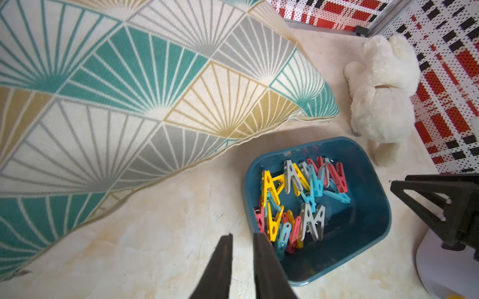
<question>In the direction the gripper is pointing, how far off is the red clothespin at 338,177?
A) 562 mm
B) 207 mm
C) 341 mm</question>
<answer>B</answer>
<question>Find: distance between gripper tips and the dark teal storage box at 358,221.
A) 329 mm
B) 588 mm</question>
<answer>A</answer>
<question>The white plush toy at 383,79 closer than 1000 mm to the fingertips?
A) Yes
B) No</question>
<answer>A</answer>
<question>Hey, is the grey clothespin at 290,172 within 100 mm of your fingertips right now?
A) Yes
B) No</question>
<answer>B</answer>
<question>How far does the red clothespin at 338,177 sit to either side of the jaws?
A) left by 190 mm
B) right by 190 mm</question>
<answer>B</answer>
